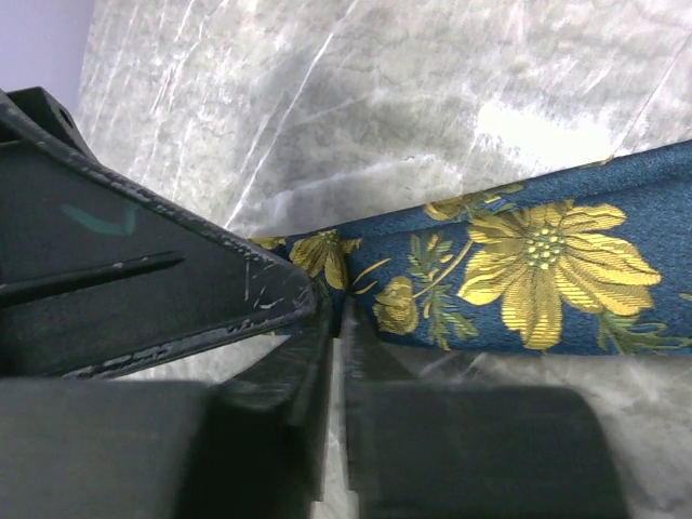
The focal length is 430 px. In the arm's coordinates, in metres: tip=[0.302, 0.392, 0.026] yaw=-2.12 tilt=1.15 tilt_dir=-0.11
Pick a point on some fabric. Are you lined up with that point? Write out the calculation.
Fabric: at (570, 260)
Going straight down, the gripper lands at: (339, 309)
Offset right in the image ≈ 0.076 m
Offset up in the image ≈ 0.014 m
Image right, in the arm's axes = (cos(yaw), sin(yaw)) = (cos(-2.12), sin(-2.12)) = (-0.522, -0.853)
Image up, in the arm's axes = (-sin(yaw), cos(yaw)) = (0.853, -0.522)
Move = offset right × image right + offset up × image up = 0.076 × (-0.522, -0.853) + 0.014 × (0.853, -0.522) = (-0.028, -0.072) m
Goal = tip + move = (0.302, 0.392) + (-0.028, -0.072) = (0.274, 0.320) m
Length of the move = √((-0.028)² + (-0.072)²) = 0.077 m
Lined up (within 0.02 m)? 0.077 ≥ 0.02, so no
